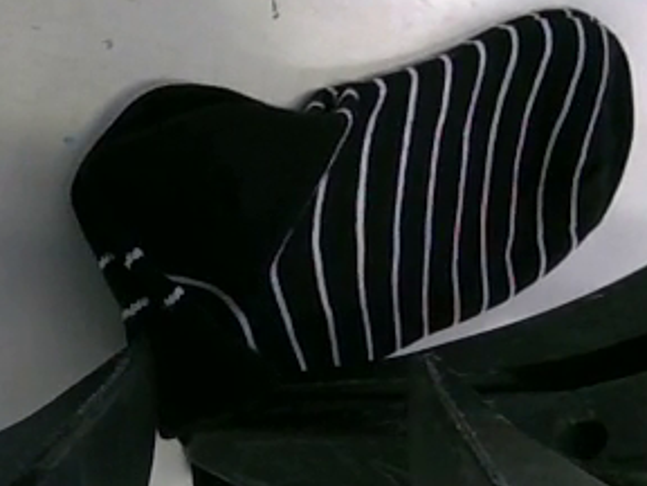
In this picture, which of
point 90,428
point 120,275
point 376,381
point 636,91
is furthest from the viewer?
point 636,91

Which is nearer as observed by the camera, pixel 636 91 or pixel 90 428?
pixel 90 428

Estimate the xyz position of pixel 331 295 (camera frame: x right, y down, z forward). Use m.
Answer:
(0.002, 0.012, 0.193)

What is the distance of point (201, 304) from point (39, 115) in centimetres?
4.6

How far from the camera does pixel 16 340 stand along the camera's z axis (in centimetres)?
15.6

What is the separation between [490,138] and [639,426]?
3.68 inches

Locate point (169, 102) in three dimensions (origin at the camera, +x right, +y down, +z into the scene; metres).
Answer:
(-0.027, -0.025, 0.156)

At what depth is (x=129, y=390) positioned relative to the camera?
12.6 centimetres

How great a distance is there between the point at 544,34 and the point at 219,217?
10.5 cm

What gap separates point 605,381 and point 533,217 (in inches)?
3.53

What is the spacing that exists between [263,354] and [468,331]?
8.9cm

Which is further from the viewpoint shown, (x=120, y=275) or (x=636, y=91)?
(x=636, y=91)

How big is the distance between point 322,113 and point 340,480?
2.90 inches

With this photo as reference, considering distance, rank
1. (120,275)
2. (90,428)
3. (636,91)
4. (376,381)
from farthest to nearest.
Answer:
1. (636,91)
2. (376,381)
3. (120,275)
4. (90,428)

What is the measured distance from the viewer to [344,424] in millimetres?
170

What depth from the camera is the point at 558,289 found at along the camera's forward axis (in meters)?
0.288

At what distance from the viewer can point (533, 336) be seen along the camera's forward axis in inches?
6.78

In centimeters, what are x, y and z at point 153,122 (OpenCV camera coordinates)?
(-2.9, -2.1, 15.2)

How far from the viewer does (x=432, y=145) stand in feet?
0.671

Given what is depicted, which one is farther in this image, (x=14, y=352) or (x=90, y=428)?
(x=14, y=352)

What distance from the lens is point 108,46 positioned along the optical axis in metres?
0.148

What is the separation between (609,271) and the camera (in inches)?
12.15

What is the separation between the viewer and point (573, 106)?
23.8cm
